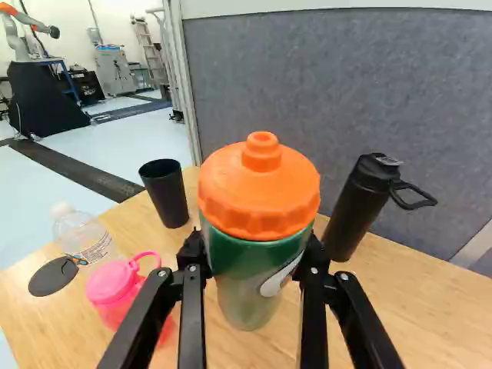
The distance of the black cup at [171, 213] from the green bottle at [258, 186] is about 44 cm.
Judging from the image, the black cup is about 18 cm long.
